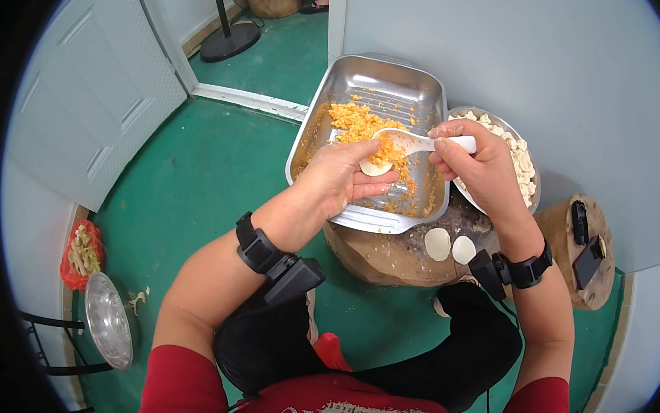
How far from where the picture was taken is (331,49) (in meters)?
0.48

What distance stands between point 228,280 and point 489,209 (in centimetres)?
26.5

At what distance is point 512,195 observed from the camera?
6.56 inches

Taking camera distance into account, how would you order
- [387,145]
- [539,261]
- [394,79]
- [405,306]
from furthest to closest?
1. [405,306]
2. [394,79]
3. [387,145]
4. [539,261]

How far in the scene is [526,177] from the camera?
0.36 m

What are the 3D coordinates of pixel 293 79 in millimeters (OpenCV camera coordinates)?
(-194, -614, 1007)

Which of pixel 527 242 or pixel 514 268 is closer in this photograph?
pixel 527 242

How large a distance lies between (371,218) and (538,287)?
0.23 m

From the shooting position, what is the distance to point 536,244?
0.538 ft

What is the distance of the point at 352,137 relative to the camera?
0.39 metres

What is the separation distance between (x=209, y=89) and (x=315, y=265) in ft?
3.73

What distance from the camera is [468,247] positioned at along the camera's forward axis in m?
0.35

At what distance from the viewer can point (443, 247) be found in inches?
13.67

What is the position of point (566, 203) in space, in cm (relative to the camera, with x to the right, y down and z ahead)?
(59.7, -0.2, 35.8)

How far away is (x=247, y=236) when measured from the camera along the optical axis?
0.718 feet

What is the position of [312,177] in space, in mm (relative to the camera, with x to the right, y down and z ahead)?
(-17, -29, 229)

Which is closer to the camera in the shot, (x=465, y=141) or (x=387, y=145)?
(x=465, y=141)

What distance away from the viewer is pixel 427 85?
1.420 feet

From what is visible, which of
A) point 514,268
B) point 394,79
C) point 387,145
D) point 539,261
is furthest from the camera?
point 394,79

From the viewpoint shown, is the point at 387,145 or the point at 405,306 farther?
the point at 405,306

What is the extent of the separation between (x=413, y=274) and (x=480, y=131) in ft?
0.79

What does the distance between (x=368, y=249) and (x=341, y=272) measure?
39.9cm

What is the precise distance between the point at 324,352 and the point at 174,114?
1.27 m
